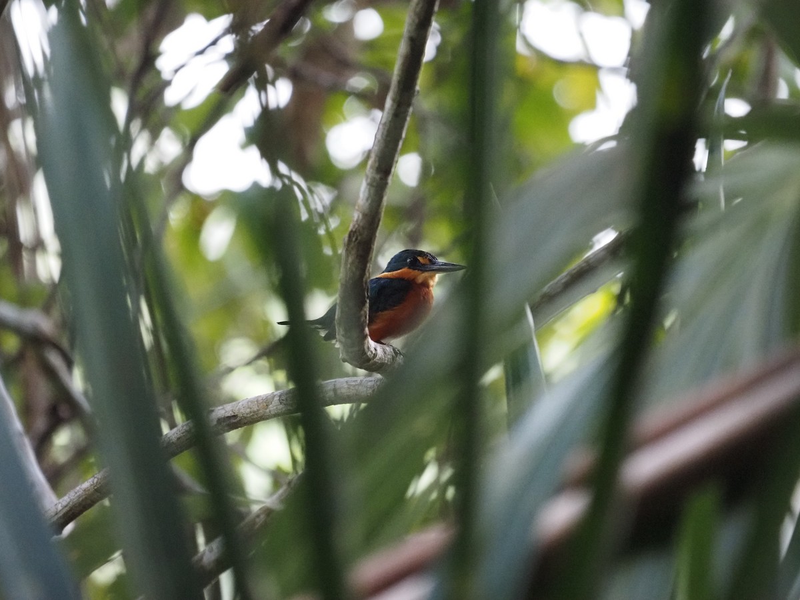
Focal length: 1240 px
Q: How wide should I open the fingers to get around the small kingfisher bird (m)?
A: 0.040
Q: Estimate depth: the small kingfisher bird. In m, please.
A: 0.774
